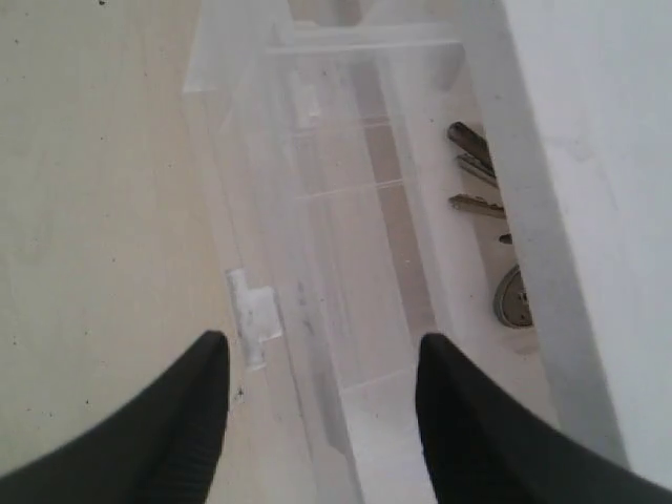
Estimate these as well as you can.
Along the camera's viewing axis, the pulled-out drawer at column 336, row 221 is 35.2 cm out.
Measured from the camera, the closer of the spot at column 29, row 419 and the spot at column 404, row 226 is the spot at column 29, row 419.
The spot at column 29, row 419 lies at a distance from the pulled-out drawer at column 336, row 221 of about 20.6 cm.
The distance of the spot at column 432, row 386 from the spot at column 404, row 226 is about 26.1 cm.
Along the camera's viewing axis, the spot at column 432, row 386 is 10.6 cm out.
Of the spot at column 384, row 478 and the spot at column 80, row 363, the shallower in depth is the spot at column 80, row 363.
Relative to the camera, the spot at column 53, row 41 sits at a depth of 31.4 cm.
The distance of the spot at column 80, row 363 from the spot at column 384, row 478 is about 19.7 cm.
